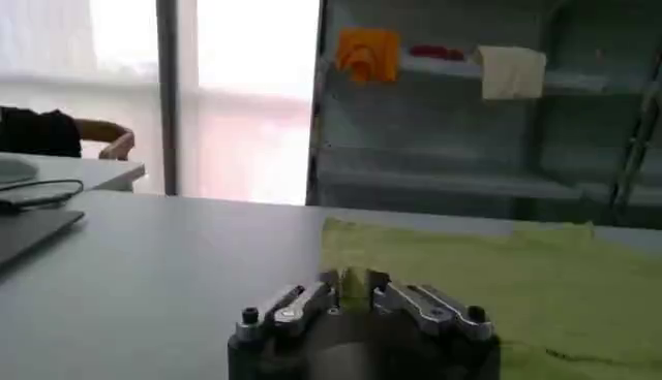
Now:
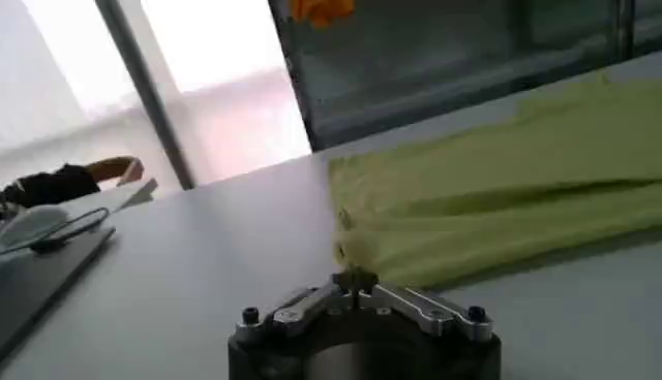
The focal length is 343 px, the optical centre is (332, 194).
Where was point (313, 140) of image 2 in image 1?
[312, 184]
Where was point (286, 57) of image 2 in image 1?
[314, 93]
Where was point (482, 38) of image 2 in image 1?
[496, 146]
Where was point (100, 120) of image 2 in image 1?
[111, 80]
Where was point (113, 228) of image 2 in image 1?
[81, 214]
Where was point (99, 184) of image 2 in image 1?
[83, 142]
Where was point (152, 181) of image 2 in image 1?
[138, 169]
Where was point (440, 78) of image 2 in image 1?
[448, 168]
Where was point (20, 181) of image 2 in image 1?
[2, 110]
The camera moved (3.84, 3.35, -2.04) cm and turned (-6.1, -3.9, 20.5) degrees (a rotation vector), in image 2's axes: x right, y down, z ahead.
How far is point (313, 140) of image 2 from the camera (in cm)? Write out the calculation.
Same point in image 1: (312, 184)
Lens distortion: small
With the camera's turn undone = (312, 184) rotated by (6.1, 3.9, -20.5) degrees = (326, 152)
Shift in x = 326 - 313 = 13 px
Pixels from centre = 326 - 332 = -6 px
Depth = (focal length * move right - pixels from centre * move ahead) / shift = (343 * 3.84 - (-6) * (-2.04)) / 13 = (1317.12 - 12.24) / 13 = 1304.88 / 13 = 100.4 cm
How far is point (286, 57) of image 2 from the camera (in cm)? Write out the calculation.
Same point in image 1: (314, 93)
Lens distortion: small
With the camera's turn undone = (314, 93) rotated by (6.1, 3.9, -20.5) degrees = (295, 62)
Shift in x = 295 - 286 = 9 px, too small to triangulate
Depth by eye ~ 135.2 cm
